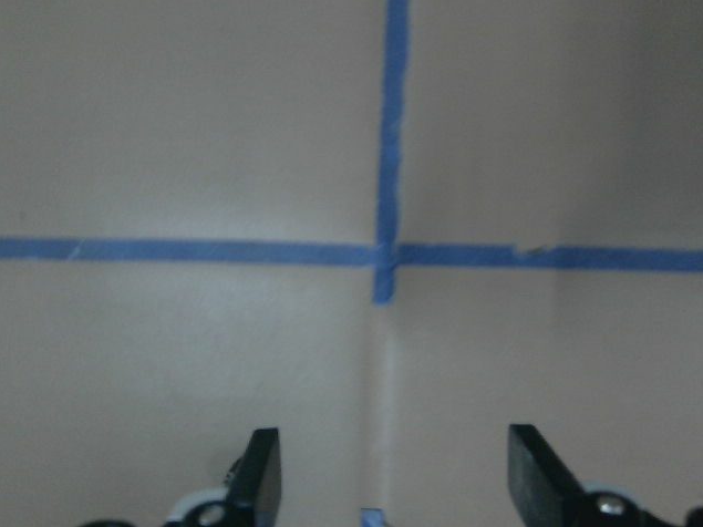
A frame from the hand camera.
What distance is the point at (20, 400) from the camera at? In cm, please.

25.1 centimeters

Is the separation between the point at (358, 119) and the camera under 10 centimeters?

no

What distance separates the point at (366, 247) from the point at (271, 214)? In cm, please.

4.4 centimeters

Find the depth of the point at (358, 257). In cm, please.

22.5 centimeters

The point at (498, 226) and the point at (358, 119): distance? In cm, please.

7.5 centimeters

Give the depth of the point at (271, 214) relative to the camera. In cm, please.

22.4 centimeters

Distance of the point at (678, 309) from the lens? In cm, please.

22.0 centimeters

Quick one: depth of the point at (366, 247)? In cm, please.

22.4 centimeters

